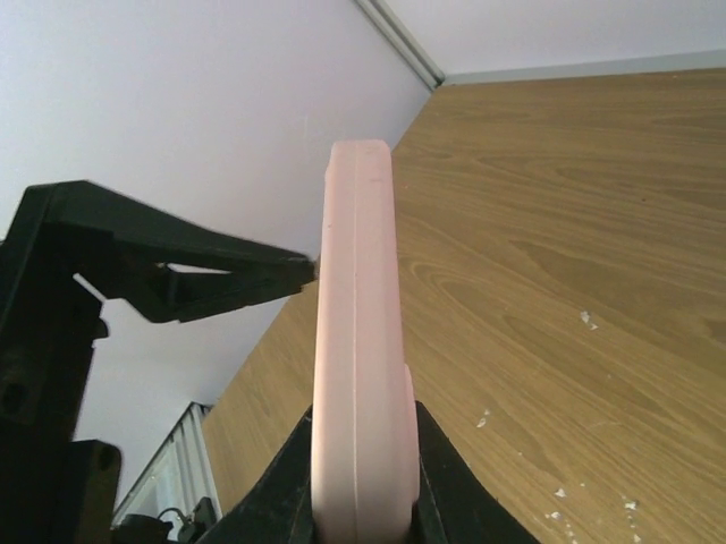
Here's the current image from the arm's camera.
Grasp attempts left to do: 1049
Say which is nearer to the lens: the surface at column 289, row 364 or the surface at column 481, row 438. Answer: The surface at column 481, row 438.
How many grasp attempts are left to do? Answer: 1049 grasp attempts
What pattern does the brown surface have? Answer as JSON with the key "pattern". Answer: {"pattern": "wood grain"}
Guess how far the point seen at column 356, row 340 is from the lens. Answer: About 5.9 centimeters.
When you look at this photo, can you tell me which of the two, the surface at column 158, row 214 or the surface at column 411, row 445, is positioned farther away from the camera that took it? Answer: The surface at column 158, row 214.
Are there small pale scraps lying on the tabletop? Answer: Yes, a few small pale scraps are lying on it.
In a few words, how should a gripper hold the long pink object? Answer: Gently, by its long sides
